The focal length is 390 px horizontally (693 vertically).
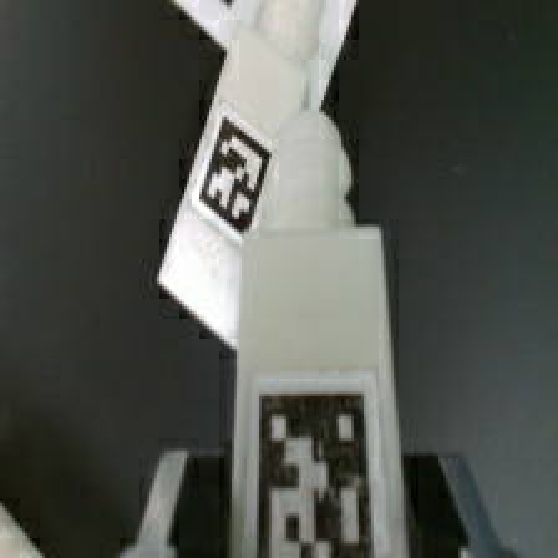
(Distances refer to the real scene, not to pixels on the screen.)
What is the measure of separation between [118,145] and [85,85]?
2.3cm

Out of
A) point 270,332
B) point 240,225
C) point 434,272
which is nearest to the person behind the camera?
point 270,332

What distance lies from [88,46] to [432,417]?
0.18 m

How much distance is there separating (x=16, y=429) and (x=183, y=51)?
11.5cm

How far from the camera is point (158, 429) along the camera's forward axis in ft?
0.53

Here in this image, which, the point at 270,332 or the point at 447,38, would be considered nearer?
the point at 270,332

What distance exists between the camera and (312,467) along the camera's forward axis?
70 millimetres

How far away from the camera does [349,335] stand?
7.6 centimetres

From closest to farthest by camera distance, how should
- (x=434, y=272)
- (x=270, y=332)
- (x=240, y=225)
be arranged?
(x=270, y=332) → (x=240, y=225) → (x=434, y=272)

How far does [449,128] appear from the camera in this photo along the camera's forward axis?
0.17 meters

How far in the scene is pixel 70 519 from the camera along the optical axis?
158 millimetres

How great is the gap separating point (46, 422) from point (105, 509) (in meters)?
0.03

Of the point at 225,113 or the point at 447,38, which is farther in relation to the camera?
the point at 447,38

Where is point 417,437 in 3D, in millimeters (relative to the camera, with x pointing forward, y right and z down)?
(156, 53, 36)

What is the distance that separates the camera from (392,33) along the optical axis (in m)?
0.18

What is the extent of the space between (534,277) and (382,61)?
8.1 cm

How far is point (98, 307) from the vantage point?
16.7 cm

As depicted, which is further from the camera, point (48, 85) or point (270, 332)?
point (48, 85)

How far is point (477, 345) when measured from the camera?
160mm

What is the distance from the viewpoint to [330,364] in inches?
2.93

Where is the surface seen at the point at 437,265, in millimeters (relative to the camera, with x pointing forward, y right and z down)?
(164, 64, -2)

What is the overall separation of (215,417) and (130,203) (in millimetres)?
65

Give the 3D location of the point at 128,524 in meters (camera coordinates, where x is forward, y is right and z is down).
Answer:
(0.157, -0.061, 0.056)
